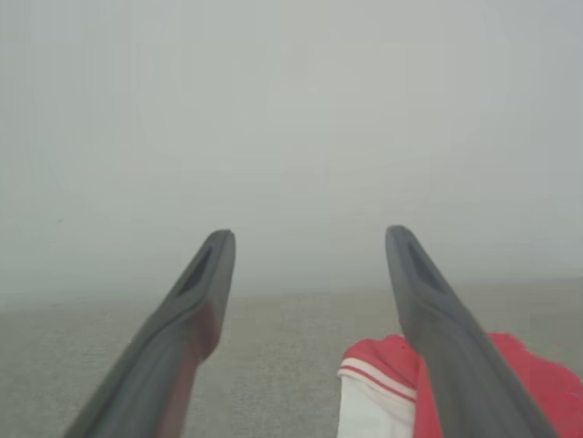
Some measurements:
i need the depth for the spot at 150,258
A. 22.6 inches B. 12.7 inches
A
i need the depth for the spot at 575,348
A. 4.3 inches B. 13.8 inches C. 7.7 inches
B
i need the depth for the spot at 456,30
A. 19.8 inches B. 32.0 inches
A
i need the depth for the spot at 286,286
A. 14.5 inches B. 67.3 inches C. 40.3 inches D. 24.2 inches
D
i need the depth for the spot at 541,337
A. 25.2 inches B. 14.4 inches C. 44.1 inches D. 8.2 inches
B
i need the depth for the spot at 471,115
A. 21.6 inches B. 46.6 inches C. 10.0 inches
A
